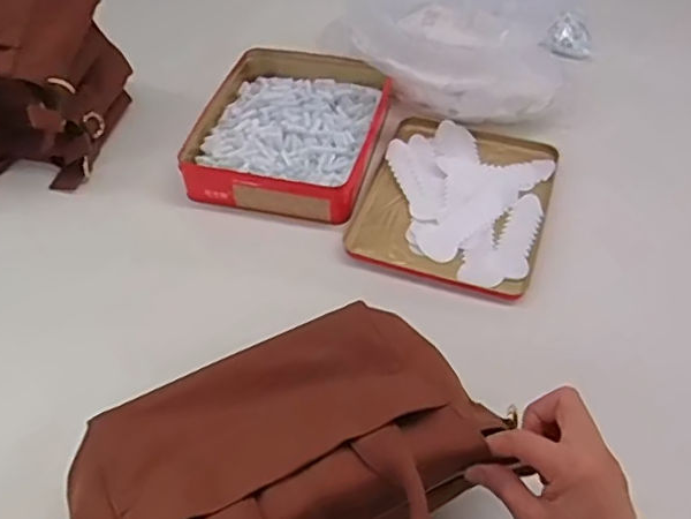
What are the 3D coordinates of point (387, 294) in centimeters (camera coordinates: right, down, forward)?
(4.4, 3.6, 68.8)

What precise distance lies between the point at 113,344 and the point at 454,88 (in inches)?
19.08

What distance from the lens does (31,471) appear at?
0.593 metres

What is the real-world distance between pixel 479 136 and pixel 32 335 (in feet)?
1.816

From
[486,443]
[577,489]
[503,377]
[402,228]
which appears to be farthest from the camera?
[402,228]

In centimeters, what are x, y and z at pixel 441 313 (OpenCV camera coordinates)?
(9.8, 5.4, 67.4)

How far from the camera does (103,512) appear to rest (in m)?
0.442

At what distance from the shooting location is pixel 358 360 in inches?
21.28

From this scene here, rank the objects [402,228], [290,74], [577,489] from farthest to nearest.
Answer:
1. [290,74]
2. [402,228]
3. [577,489]

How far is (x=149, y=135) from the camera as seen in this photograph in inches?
33.26

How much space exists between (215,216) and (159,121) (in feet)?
0.612

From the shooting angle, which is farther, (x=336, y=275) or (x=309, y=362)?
(x=336, y=275)

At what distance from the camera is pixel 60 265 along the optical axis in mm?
723

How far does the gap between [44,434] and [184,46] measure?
72.8 cm

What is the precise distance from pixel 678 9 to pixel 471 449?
0.957 meters

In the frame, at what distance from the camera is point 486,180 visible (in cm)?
78.6

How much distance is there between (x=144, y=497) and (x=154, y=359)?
25.2 cm

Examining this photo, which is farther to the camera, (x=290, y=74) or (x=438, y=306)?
(x=290, y=74)

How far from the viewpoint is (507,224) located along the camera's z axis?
2.416 feet

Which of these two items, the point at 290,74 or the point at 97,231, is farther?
the point at 290,74

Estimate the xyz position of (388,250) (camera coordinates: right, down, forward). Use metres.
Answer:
(0.046, -0.009, 0.712)

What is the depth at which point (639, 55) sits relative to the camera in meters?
1.044

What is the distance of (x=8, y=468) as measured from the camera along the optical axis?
587 mm
